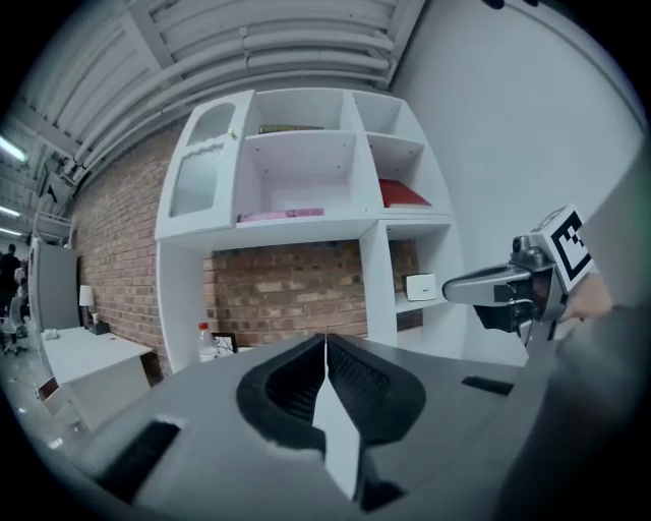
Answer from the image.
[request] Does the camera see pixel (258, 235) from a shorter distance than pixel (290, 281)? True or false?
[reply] True.
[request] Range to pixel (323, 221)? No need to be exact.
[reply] Depth: 400 mm.
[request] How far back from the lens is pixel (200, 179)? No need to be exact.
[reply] Somewhere near 366 mm.
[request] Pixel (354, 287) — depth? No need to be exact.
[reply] Roughly 698 mm from the viewpoint.
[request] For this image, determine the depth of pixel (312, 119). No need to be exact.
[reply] The depth is 615 mm.
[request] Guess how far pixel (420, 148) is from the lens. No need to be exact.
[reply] That's 482 mm.
